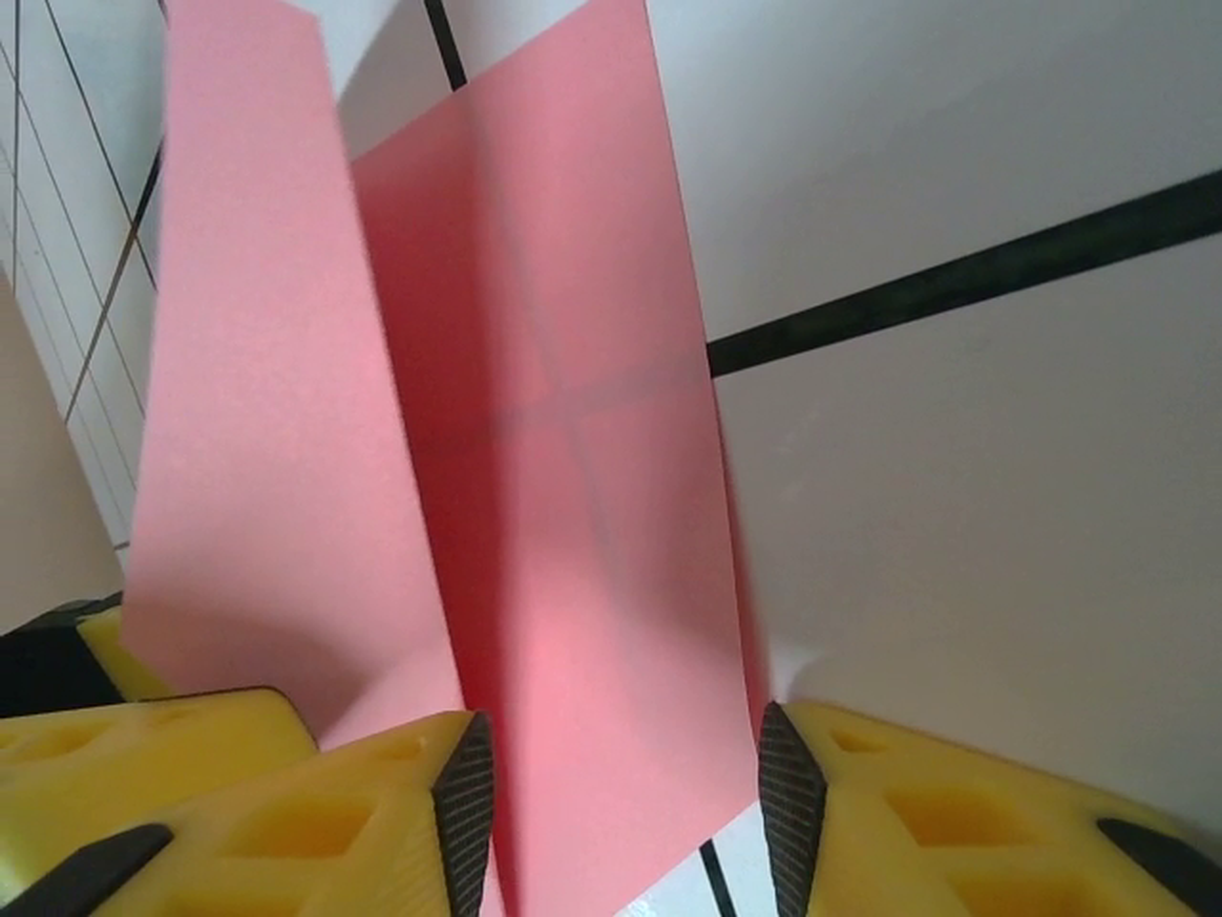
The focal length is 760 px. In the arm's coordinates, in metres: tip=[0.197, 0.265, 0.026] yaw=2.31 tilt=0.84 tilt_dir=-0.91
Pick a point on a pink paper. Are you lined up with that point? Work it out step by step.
Pink paper: pixel (524, 211)
Where the gripper would land if it went straight down: (711, 688)
Error right in the picture: about -0.034 m
Error up in the picture: about 0.061 m
Picture right, in the arm's axes = (cos(yaw), sin(yaw)) = (cos(2.31), sin(2.31)) = (-0.674, 0.739)
Picture up, in the arm's axes = (-sin(yaw), cos(yaw)) = (-0.739, -0.674)
Move = error right * picture right + error up * picture up = -0.034 * (-0.674, 0.739) + 0.061 * (-0.739, -0.674) = (-0.022, -0.066) m
New position = tip + move = (0.197, 0.265) + (-0.022, -0.066) = (0.175, 0.199) m
Distance to move = sqrt((-0.022)^2 + (-0.066)^2) = 0.070 m
Lined up (within 0.02 m)? 0.070 >= 0.02, so no
